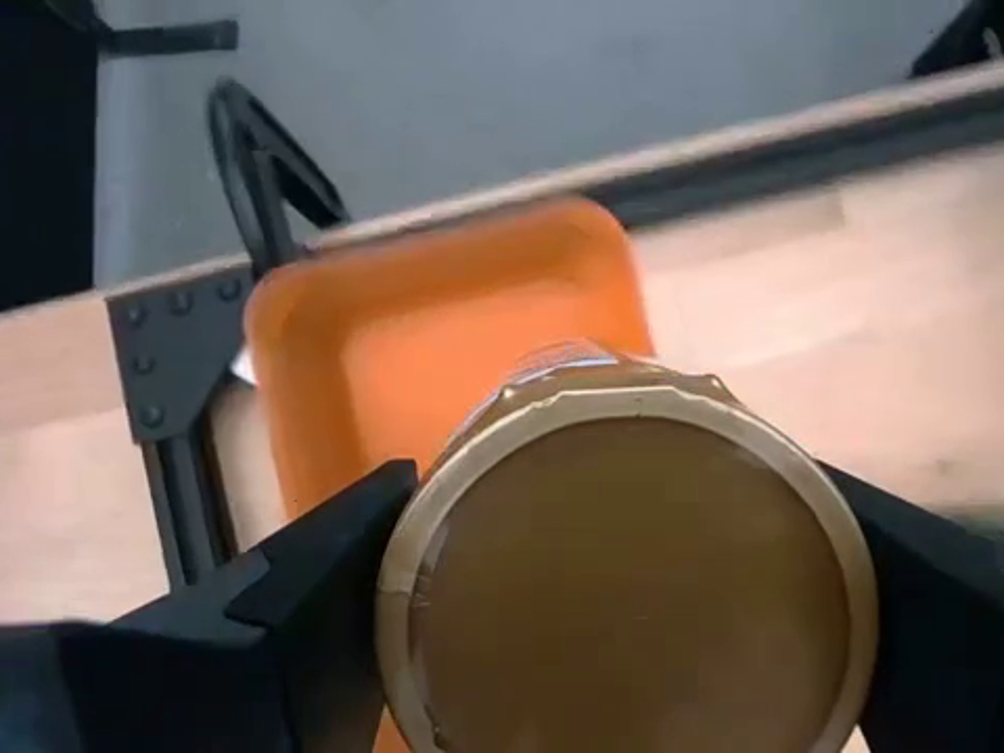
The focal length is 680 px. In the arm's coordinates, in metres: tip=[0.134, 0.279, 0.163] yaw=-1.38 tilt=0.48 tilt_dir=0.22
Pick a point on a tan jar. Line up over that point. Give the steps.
Tan jar: at (626, 586)
Going straight down, the gripper lands at: (599, 501)
Error right in the image ~ 0.000 m
Error up in the image ~ -0.008 m
Image right, in the arm's axes = (cos(yaw), sin(yaw)) = (cos(-1.38), sin(-1.38)) = (0.190, -0.982)
Image up, in the arm's axes = (-sin(yaw), cos(yaw)) = (0.982, 0.190)
Move = error right * image right + error up * image up = 0.000 * (0.190, -0.982) + (-0.008) * (0.982, 0.190) = (-0.008, -0.002) m
Goal = tip + move = (0.134, 0.279) + (-0.008, -0.002) = (0.126, 0.277) m
Distance to move = sqrt((-0.008)**2 + (-0.002)**2) = 0.008 m
Lined up already (within 0.02 m)? 0.008 < 0.02, so yes
